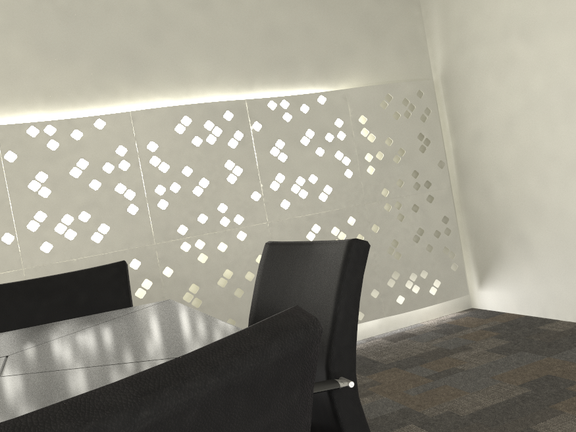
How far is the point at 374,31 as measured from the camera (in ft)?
11.3

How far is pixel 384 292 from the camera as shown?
3299mm

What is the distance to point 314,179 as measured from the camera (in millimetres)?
3247

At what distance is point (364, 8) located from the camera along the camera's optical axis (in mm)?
3427

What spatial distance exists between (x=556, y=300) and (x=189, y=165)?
1.99m

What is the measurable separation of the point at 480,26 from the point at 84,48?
2.05 m

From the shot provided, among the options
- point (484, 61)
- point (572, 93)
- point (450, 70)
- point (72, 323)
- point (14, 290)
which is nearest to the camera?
point (72, 323)

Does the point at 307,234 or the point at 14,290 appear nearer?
the point at 14,290

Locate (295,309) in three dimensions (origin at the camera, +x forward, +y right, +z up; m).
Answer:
(0.42, 0.01, -0.07)

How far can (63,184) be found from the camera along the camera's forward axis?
8.79ft

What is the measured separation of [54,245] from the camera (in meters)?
2.64

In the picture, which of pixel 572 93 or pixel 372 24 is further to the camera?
pixel 372 24

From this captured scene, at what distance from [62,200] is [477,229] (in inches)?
90.3

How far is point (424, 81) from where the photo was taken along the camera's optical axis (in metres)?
3.47

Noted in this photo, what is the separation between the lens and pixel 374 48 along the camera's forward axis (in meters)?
3.44

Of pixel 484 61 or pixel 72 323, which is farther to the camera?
pixel 484 61

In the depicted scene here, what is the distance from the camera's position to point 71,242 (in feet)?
8.73

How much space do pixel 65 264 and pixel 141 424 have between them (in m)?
2.53

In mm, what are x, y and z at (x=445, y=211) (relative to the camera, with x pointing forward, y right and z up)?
(3496, 941, 27)

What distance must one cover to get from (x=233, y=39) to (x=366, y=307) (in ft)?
5.35

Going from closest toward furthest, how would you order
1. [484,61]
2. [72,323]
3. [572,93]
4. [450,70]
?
[72,323], [572,93], [484,61], [450,70]

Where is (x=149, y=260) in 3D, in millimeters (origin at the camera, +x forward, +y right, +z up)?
(2804, -670, -216)

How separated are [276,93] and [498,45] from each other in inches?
46.6
